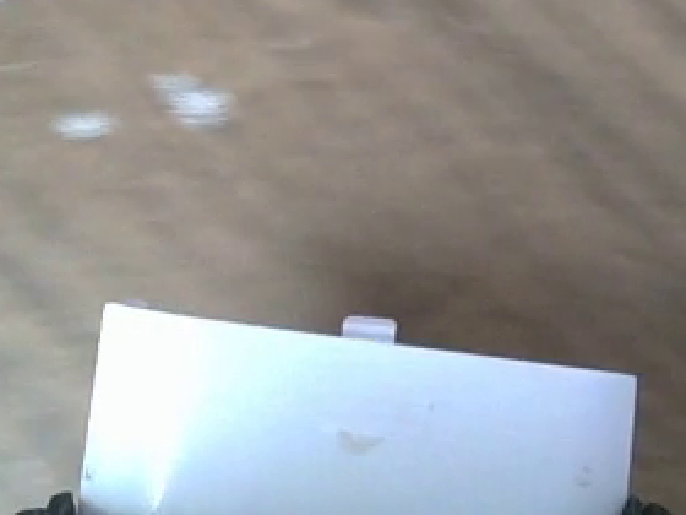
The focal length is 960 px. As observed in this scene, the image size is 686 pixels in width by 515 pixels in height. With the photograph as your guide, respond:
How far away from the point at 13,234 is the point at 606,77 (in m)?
0.09

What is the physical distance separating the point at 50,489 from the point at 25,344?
0.02 meters

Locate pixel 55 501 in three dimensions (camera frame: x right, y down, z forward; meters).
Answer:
(-0.027, 0.023, 0.092)

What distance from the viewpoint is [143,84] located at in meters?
0.14

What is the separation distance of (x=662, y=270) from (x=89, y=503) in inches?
3.05

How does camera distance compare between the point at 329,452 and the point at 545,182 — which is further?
the point at 545,182

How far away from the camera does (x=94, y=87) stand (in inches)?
5.49

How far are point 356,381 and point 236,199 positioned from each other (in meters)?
0.05

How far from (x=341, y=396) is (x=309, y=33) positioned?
6.5 cm

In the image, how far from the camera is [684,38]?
128 mm

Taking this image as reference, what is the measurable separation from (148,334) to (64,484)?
0.175 feet

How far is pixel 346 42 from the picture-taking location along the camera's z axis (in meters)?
0.14

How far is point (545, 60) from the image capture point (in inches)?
5.13

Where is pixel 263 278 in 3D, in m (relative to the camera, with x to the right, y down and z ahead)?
(-0.011, 0.003, 0.133)

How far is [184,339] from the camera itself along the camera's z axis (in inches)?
3.57

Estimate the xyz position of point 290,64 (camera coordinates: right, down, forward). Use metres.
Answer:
(-0.007, -0.027, 0.135)

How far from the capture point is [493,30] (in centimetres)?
13.2

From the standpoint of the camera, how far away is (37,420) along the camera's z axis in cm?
13.6

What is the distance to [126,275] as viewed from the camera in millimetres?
136

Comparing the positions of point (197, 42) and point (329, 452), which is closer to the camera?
point (329, 452)
